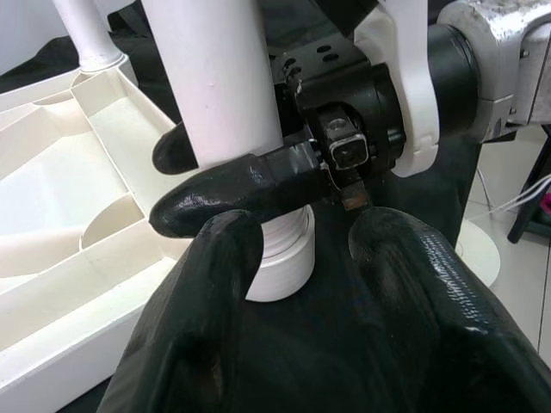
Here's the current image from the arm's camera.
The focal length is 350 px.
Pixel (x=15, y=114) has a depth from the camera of 12.4 inches.
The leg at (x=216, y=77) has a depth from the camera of 4.6 inches.
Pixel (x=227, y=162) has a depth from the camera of 5.1 inches.
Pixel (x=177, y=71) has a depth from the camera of 4.7 inches.
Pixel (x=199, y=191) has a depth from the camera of 4.6 inches.
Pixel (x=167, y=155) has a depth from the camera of 6.3 inches.
